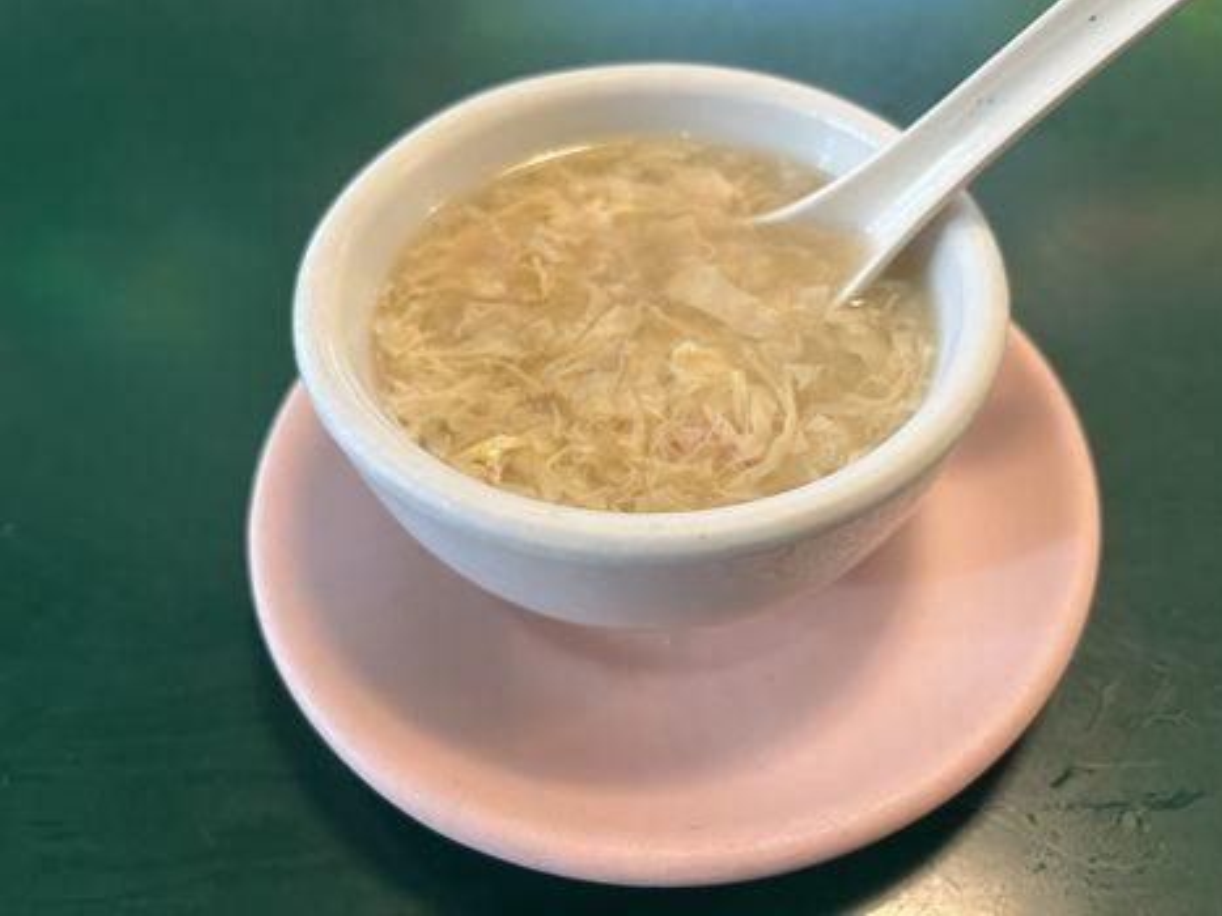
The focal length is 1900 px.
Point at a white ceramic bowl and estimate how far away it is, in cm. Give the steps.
Pixel: (592, 537)
Opposite edges: (299, 291), (969, 422)
Span in the image = √((969 - 299)² + (422 - 291)²) = 683 px
True span ≈ 10.1 cm
Distance = focal length · true span / span in the image = 1900 · 10.1 / 683 = 28.1 cm
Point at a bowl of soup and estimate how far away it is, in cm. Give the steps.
Pixel: (639, 344)
Opposite edges: (294, 307), (990, 386)
Span in the image = √((990 - 294)² + (386 - 307)²) = 700 px
True span ≈ 11.4 cm
Distance = focal length · true span / span in the image = 1900 · 11.4 / 700 = 30.9 cm
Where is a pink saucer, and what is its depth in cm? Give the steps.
Pixel: (689, 702)
Opposite edges: (296, 694), (1074, 639)
Span in the image = √((1074 - 296)² + (694 - 639)²) = 780 px
True span ≈ 12.2 cm
Distance = focal length · true span / span in the image = 1900 · 12.2 / 780 = 29.7 cm
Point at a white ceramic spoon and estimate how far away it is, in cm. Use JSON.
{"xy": [1019, 90], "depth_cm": 31.1}
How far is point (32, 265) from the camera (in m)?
0.401
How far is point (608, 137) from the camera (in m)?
0.346
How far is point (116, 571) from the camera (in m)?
0.336
